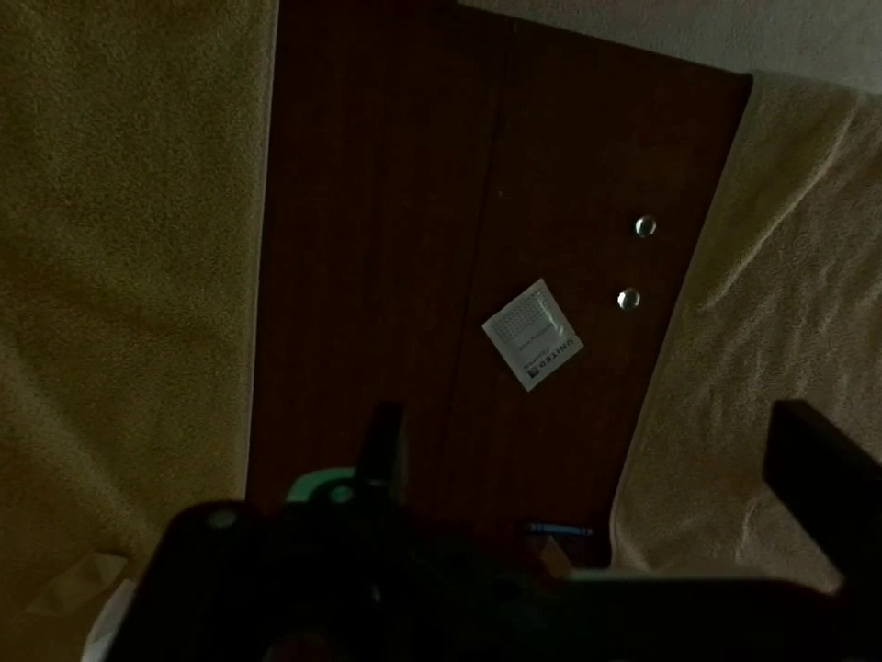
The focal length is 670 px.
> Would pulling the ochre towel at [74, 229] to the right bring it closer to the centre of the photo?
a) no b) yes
b)
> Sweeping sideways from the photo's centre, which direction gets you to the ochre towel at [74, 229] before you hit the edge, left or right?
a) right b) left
b)
